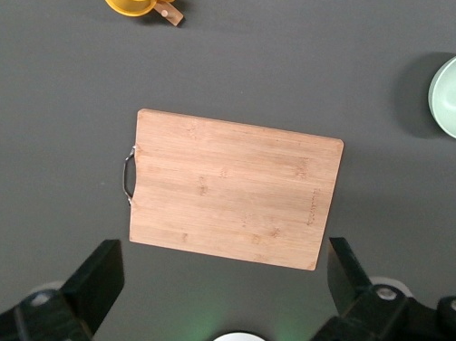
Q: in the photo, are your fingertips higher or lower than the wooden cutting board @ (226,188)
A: lower
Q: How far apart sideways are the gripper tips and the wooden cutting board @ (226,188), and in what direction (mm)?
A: left by 27 millimeters
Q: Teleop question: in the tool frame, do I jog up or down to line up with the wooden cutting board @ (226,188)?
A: down
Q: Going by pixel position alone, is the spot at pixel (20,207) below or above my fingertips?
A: above
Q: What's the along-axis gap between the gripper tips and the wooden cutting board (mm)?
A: 412 millimeters
